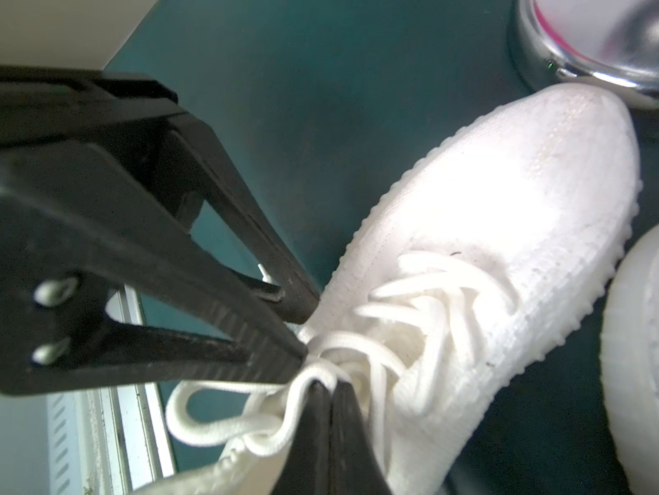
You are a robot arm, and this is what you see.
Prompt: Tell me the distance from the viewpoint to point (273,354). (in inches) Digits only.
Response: 3.4

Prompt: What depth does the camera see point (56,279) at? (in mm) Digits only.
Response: 63

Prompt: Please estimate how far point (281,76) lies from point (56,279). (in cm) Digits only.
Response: 23.9

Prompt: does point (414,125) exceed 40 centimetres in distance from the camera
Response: no

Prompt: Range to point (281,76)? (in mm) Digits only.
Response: 247

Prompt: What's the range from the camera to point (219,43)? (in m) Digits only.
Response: 0.307

